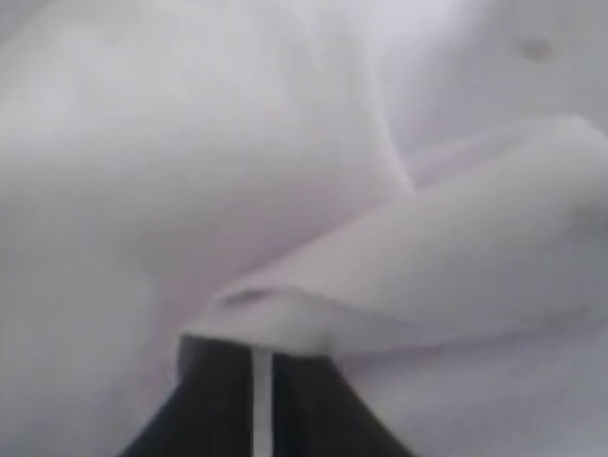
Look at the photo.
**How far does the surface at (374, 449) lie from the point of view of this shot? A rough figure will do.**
Around 0.09 m.

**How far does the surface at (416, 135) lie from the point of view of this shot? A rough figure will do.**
Around 0.17 m.

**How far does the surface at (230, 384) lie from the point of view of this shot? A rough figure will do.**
Around 0.10 m.

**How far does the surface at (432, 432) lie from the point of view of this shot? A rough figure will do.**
Around 0.15 m.

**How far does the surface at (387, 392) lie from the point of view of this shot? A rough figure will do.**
Around 0.15 m.

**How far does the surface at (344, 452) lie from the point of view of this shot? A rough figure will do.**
Around 0.08 m.

